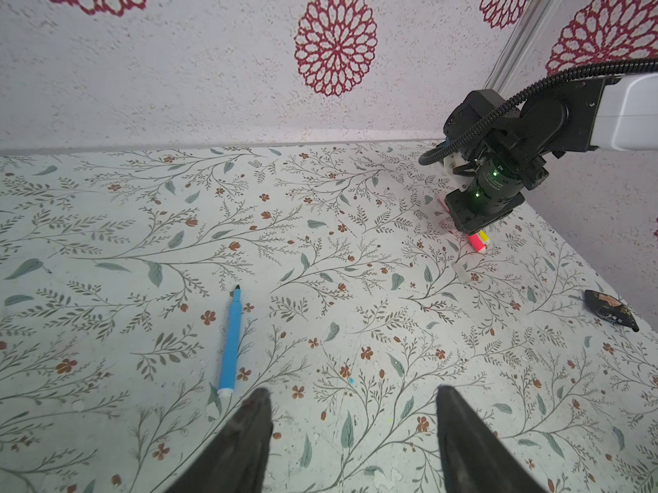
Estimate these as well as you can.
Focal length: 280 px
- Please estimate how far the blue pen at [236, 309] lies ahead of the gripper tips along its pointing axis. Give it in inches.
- 8.1 inches
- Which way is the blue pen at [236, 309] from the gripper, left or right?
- left
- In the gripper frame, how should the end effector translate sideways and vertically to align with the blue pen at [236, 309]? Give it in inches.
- left by 5.6 inches and down by 5.0 inches
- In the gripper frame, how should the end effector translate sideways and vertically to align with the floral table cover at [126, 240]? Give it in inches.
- left by 11.8 inches and down by 2.9 inches
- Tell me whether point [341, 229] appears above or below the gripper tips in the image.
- above
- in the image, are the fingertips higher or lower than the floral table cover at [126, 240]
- lower
